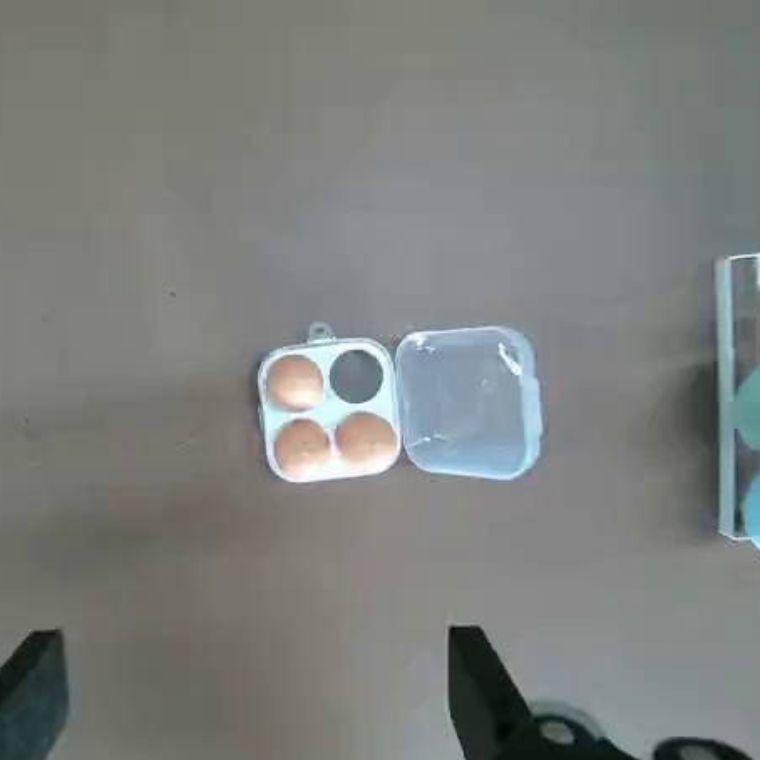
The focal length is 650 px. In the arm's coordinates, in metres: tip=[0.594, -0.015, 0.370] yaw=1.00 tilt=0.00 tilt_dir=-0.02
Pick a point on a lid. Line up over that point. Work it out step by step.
Lid: at (469, 394)
Spot straight below the gripper: (288, 424)
Error right in the image ≈ 0.134 m
Error up in the image ≈ 0.022 m
Image right, in the arm's axes = (cos(yaw), sin(yaw)) = (cos(1.00), sin(1.00)) = (0.540, 0.841)
Image up, in the arm's axes = (-sin(yaw), cos(yaw)) = (-0.841, 0.540)
Move = error right × image right + error up × image up = 0.134 × (0.540, 0.841) + 0.022 × (-0.841, 0.540) = (0.054, 0.125) m
Goal = tip + move = (0.594, -0.015) + (0.054, 0.125) = (0.648, 0.110) m
Distance to move = √(0.054² + 0.125²) = 0.136 m
Lined up already (within 0.02 m)? 0.136 ≥ 0.02, so no
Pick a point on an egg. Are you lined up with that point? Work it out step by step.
Egg: at (293, 377)
Spot straight below the gripper: (288, 424)
Error right in the image ≈ 0.005 m
Error up in the image ≈ 0.037 m
Image right, in the arm's axes = (cos(yaw), sin(yaw)) = (cos(1.00), sin(1.00)) = (0.540, 0.841)
Image up, in the arm's axes = (-sin(yaw), cos(yaw)) = (-0.841, 0.540)
Move = error right × image right + error up × image up = 0.005 × (0.540, 0.841) + 0.037 × (-0.841, 0.540) = (-0.028, 0.024) m
Goal = tip + move = (0.594, -0.015) + (-0.028, 0.024) = (0.566, 0.009) m
Distance to move = √((-0.028)² + 0.024²) = 0.037 m
Lined up (within 0.02 m)? 0.037 ≥ 0.02, so no
